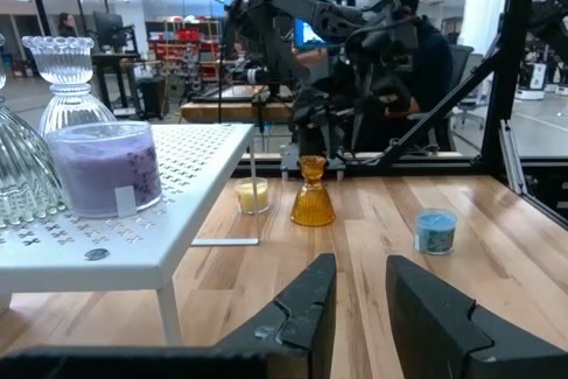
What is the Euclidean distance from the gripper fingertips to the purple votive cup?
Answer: ~15.6 centimeters
